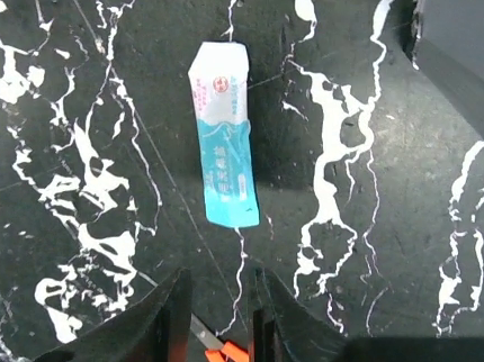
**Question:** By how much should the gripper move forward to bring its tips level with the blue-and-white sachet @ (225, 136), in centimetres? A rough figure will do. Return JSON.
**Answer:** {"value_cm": 5}

